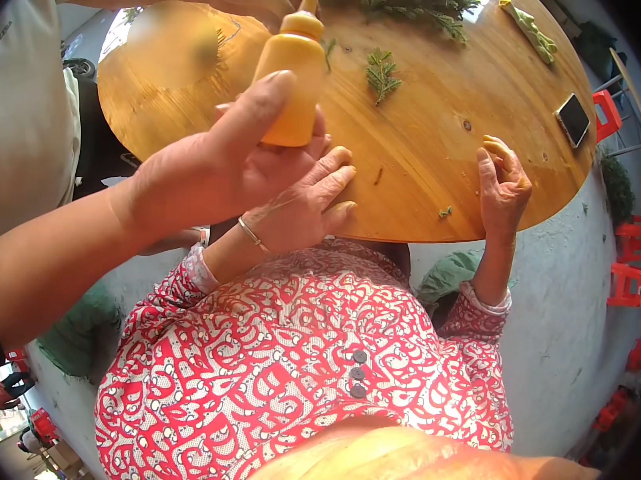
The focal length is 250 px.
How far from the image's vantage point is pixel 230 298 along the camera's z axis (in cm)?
23.2

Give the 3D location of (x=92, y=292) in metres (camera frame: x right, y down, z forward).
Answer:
(-1.283, 0.309, 0.924)

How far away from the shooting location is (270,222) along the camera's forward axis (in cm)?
24.4

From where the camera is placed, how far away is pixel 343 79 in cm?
27.5

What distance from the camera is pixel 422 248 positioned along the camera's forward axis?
105.0cm

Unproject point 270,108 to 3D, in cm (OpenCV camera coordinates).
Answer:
(-2.8, -7.8, 12.9)

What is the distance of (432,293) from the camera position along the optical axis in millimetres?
666

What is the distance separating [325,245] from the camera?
507 mm

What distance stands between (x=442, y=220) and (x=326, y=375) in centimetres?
21.7

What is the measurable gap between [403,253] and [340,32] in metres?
0.44

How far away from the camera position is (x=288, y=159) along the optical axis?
18.5cm

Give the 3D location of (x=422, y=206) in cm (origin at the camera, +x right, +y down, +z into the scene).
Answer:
(12.2, -4.0, 27.4)

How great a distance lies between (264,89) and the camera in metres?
0.12

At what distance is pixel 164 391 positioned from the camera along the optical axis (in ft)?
0.42

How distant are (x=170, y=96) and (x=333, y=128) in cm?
26.5

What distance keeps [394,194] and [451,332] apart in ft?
0.78

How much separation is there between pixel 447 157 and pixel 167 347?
36.1cm
